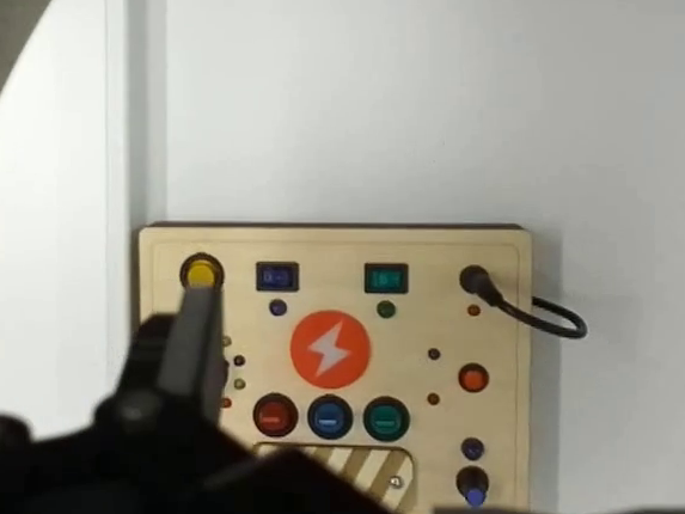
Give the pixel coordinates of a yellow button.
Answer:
(201, 271)

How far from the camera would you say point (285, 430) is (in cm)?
45.8

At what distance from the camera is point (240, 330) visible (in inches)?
17.91

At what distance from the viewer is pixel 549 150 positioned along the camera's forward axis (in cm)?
44.9

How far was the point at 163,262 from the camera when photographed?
0.453 m

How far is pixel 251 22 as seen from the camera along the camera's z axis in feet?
1.505

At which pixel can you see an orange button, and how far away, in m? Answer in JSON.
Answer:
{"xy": [471, 377], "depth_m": 0.443}

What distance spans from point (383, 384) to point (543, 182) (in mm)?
131

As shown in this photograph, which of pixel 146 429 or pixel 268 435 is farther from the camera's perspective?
pixel 268 435

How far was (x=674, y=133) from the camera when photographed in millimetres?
440

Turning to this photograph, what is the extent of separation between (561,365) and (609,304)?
0.129ft

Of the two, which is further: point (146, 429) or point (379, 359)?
point (379, 359)

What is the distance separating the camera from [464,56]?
448 mm

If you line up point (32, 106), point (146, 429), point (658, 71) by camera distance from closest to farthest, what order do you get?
point (146, 429) → point (658, 71) → point (32, 106)

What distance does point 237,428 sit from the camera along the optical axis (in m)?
0.461

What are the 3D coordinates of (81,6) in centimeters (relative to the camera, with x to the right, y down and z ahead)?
(-14.4, -13.9, 47.3)

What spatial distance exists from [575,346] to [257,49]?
0.226 m

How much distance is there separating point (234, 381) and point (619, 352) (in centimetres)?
19.7

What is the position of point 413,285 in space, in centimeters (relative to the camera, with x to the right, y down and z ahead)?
(3.5, 1.4, 44.0)
